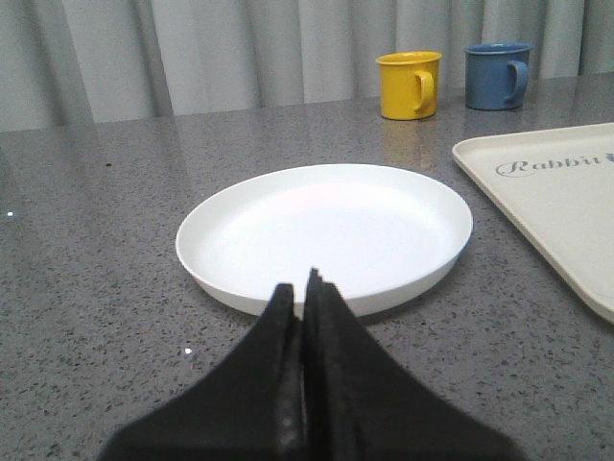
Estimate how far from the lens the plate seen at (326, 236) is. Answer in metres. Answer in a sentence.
The plate seen at (326, 236) has a depth from the camera of 0.317 m.
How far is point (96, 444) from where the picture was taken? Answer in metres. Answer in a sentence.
Looking through the camera, point (96, 444) is about 0.186 m away.
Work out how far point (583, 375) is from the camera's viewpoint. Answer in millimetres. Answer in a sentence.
Along the camera's viewing axis, point (583, 375) is 193 mm out.
